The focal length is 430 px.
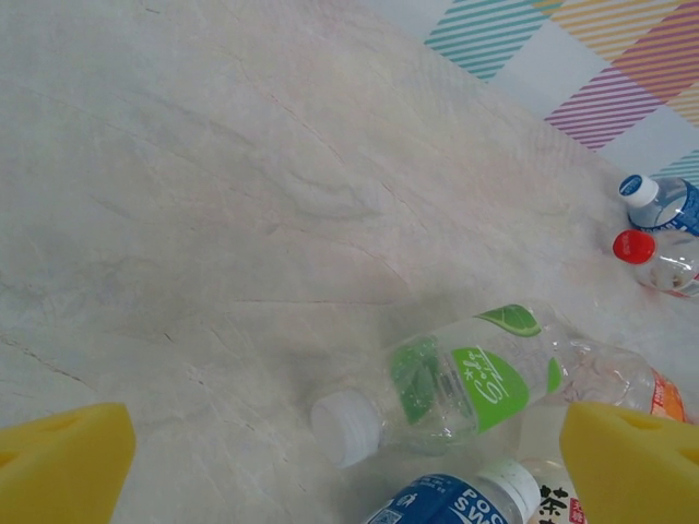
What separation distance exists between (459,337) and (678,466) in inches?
6.20

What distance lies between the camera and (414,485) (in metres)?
0.204

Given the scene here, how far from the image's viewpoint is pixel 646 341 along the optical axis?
39.8 cm

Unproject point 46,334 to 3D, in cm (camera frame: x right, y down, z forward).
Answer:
(-13.0, 3.1, 18.6)

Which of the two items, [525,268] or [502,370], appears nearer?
[502,370]

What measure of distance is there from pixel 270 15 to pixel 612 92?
37.4 cm

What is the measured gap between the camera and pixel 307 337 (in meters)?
0.243

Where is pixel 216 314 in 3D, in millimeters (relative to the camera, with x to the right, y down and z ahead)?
(-66, 27, 224)

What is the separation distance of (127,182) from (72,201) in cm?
2.9

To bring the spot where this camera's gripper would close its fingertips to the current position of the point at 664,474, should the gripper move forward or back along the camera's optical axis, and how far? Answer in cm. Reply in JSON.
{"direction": "back", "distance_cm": 2.7}

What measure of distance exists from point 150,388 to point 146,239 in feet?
0.251

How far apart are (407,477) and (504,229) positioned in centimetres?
22.3

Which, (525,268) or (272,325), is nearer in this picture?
(272,325)

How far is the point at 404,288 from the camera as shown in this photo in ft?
0.951

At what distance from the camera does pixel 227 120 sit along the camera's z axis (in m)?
0.280

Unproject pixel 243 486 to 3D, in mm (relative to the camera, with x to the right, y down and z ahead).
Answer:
(-46, 103, 196)

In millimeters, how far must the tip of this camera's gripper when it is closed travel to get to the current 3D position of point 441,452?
131

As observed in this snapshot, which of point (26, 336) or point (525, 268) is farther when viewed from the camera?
point (525, 268)

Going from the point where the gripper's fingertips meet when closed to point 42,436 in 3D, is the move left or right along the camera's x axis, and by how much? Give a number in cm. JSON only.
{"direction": "left", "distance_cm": 5.3}

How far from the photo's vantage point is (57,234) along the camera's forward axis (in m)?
0.205

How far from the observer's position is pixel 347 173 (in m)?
0.311

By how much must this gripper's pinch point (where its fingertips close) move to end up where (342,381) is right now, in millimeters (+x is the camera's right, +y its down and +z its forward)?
(-1, 31, 148)

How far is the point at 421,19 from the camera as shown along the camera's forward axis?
0.431 m

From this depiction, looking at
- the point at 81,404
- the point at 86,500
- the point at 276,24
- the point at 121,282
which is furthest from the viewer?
the point at 276,24

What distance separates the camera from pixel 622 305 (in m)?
0.405

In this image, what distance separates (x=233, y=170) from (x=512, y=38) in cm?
34.0

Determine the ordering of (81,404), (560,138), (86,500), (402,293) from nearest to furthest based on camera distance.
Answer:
(86,500), (81,404), (402,293), (560,138)
